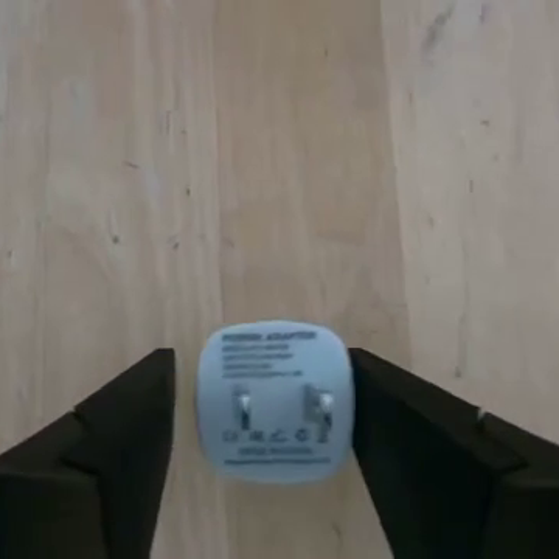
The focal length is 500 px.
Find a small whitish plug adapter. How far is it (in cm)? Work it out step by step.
Pixel: (272, 393)
Endpoints: (275, 320), (275, 482)
Size in pixels = 482 − 320 = 162 px
Real size ≈ 3.2 cm
Distance from the camera = focal length × real size / size in pixels = 500 × 3.2 / 162 = 9.9 cm
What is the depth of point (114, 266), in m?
0.132
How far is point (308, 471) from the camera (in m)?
0.099
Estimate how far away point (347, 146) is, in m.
0.135
